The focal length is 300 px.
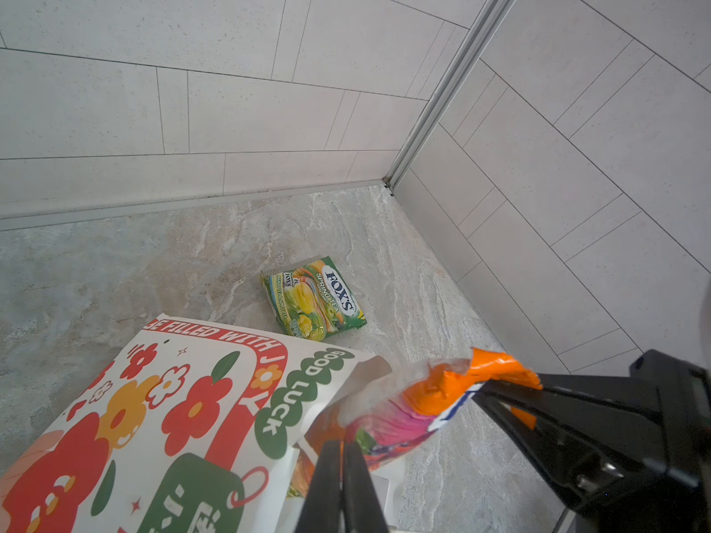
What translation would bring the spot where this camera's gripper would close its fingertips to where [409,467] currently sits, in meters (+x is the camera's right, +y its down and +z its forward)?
(0.084, 0.218, 0.334)

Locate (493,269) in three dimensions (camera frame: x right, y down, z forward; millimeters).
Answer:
(315, 10, 711)

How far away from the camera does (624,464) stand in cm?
13.2

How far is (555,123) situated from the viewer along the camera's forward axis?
57.8 centimetres

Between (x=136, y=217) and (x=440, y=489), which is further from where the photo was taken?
(x=136, y=217)

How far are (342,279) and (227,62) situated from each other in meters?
0.347

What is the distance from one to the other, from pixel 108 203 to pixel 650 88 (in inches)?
33.35

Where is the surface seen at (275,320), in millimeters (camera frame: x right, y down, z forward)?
(-129, 81, 462)

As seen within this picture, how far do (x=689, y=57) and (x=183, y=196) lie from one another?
0.787 m

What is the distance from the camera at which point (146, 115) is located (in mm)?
408

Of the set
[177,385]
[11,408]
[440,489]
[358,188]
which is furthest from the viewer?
[358,188]

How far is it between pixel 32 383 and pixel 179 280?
0.188 meters

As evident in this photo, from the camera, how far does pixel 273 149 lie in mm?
574

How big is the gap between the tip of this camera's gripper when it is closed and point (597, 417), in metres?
0.134

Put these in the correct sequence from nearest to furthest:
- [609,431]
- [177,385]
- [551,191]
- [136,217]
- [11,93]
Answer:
[609,431], [177,385], [11,93], [136,217], [551,191]

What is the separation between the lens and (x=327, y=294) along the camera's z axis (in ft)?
1.634

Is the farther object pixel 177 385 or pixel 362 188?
pixel 362 188

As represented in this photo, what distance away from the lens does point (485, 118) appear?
66.1cm

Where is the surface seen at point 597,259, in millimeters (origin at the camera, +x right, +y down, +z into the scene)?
(434, -10, 570)

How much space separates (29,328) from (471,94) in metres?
0.826

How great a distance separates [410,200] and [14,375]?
80.2cm

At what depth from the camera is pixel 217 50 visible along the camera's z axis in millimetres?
403

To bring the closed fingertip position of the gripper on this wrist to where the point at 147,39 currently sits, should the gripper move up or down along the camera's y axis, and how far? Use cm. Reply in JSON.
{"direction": "up", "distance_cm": 30.7}

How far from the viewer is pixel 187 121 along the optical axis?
1.464 ft

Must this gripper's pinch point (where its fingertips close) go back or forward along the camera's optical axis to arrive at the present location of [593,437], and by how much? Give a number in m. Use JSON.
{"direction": "forward", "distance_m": 0.048}

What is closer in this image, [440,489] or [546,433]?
[546,433]

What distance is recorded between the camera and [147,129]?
1.383 ft
